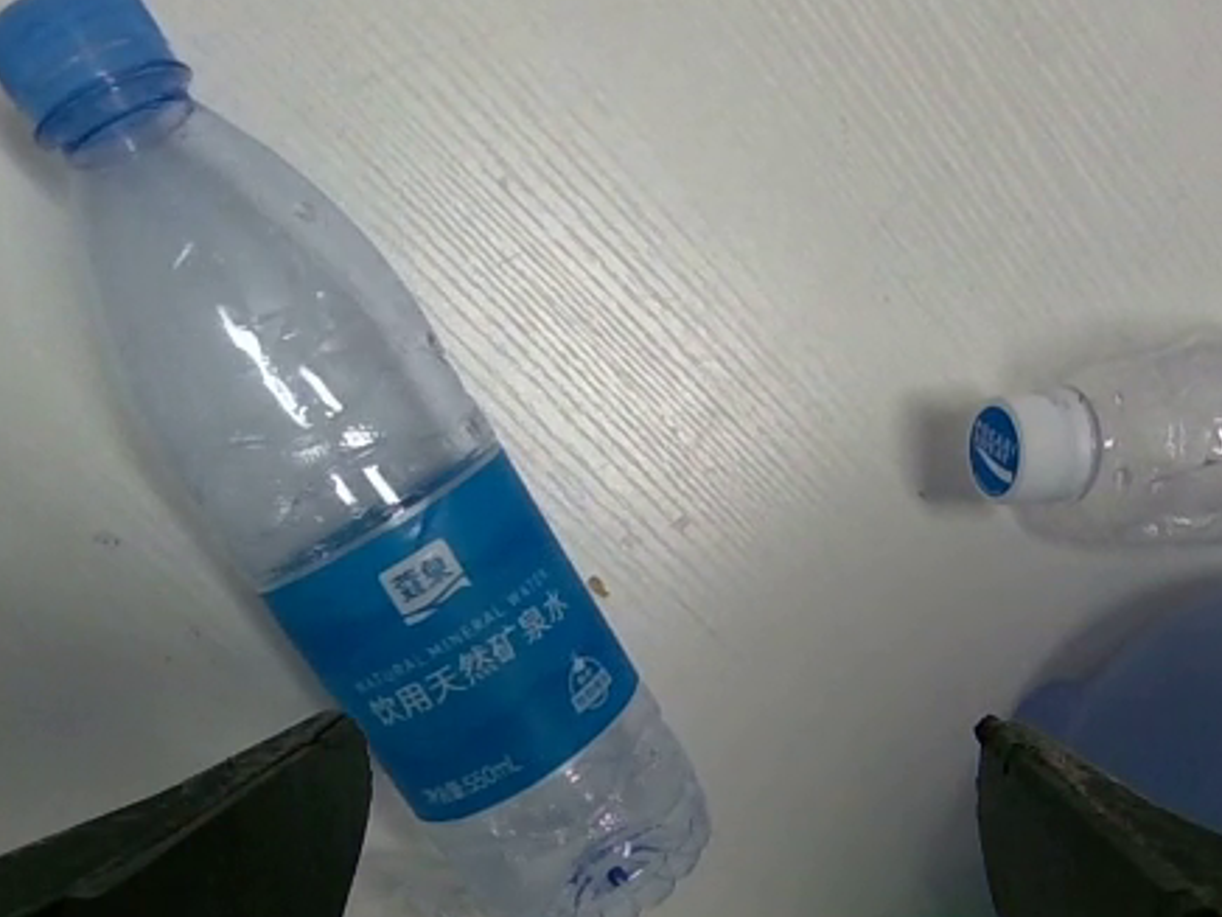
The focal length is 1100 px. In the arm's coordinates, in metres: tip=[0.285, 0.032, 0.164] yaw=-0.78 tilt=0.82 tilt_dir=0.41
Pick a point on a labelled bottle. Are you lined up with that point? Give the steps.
Labelled bottle: at (290, 382)
Spot straight below the gripper: (526, 641)
Gap right in the image ≈ -0.045 m
Gap up in the image ≈ 0.054 m
Image right, in the arm's axes = (cos(yaw), sin(yaw)) = (cos(-0.78), sin(-0.78)) = (0.711, -0.703)
Image up, in the arm's axes = (-sin(yaw), cos(yaw)) = (0.703, 0.711)
Move = gap right × image right + gap up × image up = -0.045 × (0.711, -0.703) + 0.054 × (0.703, 0.711) = (0.006, 0.070) m
Target = tip + move = (0.285, 0.032) + (0.006, 0.070) = (0.291, 0.102) m
Distance to move = √(0.006² + 0.070²) = 0.070 m
Lined up (within 0.02 m)? 0.070 ≥ 0.02, so no
